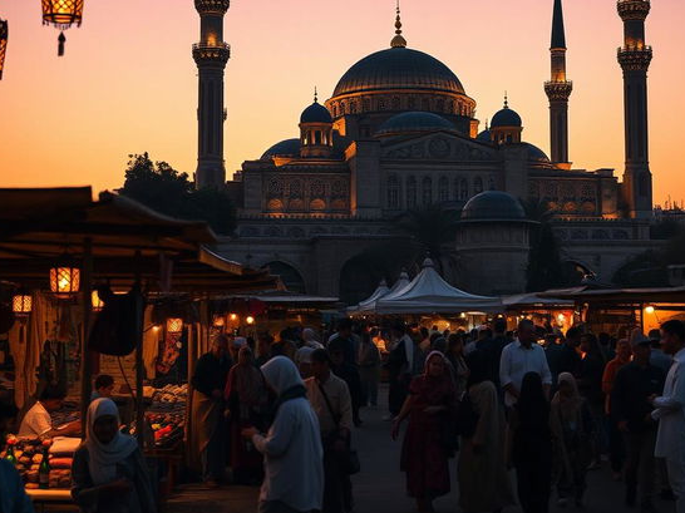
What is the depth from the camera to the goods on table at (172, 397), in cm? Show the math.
Opposite edges: (151, 396), (188, 396)
Real span parallel to the image plane ≈ 37.9 cm
Span in pixels = 188 − 151 = 37 px
Focal length ≈ 1340 px
Distance = focal length × real span ÷ span in pixels = 1340 × 37.9 ÷ 37 = 1372.6 cm
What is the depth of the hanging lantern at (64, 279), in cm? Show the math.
Opposite edges: (64, 265), (64, 298)
Real span parallel to the image plane ≈ 22.9 cm
Span in pixels = 298 − 265 = 33 px
Distance = focal length × real span ÷ span in pixels = 1340 × 22.9 ÷ 33 = 929.9 cm
